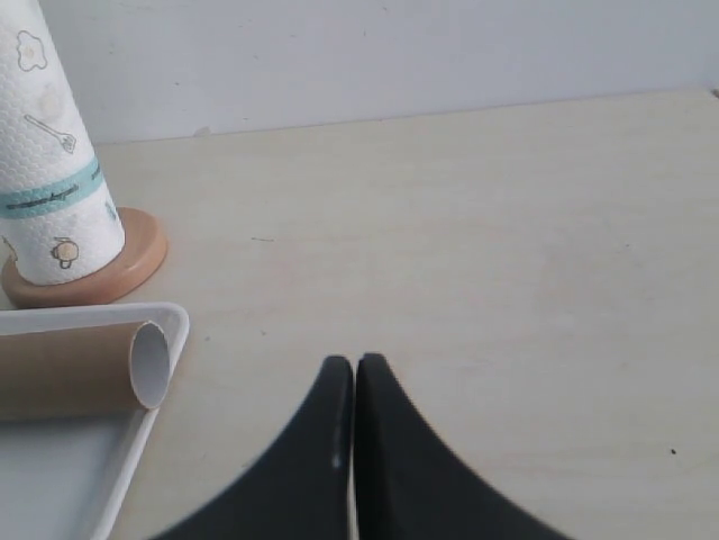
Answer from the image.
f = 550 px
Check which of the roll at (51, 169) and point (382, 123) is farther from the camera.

I'd go with point (382, 123).

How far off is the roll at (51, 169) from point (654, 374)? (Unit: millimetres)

Just about 403 millimetres.

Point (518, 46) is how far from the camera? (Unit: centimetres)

Around 60.0 centimetres.

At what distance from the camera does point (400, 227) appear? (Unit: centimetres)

Close to 47.2 centimetres.

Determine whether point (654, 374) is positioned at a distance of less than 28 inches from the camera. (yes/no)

Yes

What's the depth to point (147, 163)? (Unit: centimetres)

Maybe 63.5 centimetres.

